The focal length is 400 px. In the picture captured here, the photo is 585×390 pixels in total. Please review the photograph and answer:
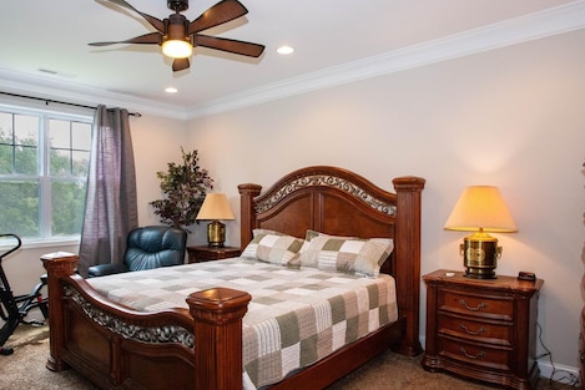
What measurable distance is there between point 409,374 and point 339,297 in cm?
91

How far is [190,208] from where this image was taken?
5.09 metres

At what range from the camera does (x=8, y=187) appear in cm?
400

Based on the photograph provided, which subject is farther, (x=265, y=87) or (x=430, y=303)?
(x=265, y=87)

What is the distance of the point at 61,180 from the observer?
440 centimetres

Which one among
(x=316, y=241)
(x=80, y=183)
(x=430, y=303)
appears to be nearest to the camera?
(x=430, y=303)

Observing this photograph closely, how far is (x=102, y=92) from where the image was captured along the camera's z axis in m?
4.60

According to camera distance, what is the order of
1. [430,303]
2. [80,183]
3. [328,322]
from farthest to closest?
[80,183] → [430,303] → [328,322]

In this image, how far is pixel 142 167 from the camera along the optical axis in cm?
504

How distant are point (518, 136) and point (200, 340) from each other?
271cm

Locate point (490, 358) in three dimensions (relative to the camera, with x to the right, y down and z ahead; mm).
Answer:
(1328, 1108, 2794)

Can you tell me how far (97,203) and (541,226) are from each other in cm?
419

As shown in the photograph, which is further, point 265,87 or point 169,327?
point 265,87

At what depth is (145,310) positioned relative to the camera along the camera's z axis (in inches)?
84.4

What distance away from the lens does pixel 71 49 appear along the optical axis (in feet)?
11.0

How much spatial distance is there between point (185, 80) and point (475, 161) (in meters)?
2.93

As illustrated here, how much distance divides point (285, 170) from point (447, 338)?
2365 mm

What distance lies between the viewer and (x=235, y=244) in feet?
16.4

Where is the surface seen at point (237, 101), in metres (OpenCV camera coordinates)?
(-0.68, -1.14, 4.95)

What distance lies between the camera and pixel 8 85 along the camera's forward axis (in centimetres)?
388

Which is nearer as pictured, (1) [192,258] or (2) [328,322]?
(2) [328,322]

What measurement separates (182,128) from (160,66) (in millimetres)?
1780

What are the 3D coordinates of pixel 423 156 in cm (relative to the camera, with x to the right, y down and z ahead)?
(110, -32, 358)
